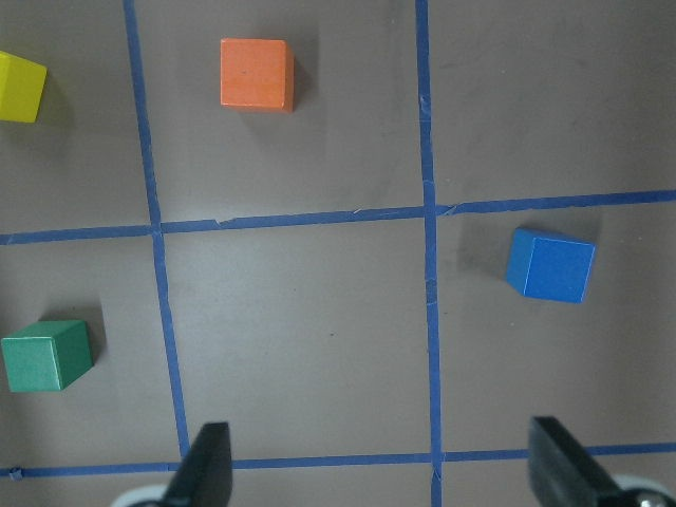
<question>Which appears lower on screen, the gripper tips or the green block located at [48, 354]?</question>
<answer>The gripper tips</answer>
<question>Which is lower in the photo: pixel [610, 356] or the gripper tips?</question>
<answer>The gripper tips</answer>
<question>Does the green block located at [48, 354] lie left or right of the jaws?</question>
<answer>Left</answer>
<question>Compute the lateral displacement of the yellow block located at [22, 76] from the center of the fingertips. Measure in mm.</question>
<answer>Left: 269 mm</answer>
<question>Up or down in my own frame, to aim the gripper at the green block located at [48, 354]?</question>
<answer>Down</answer>
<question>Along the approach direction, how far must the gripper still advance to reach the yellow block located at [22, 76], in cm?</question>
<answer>25.3 cm</answer>
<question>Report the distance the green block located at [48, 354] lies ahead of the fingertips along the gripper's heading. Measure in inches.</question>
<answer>9.8 in</answer>
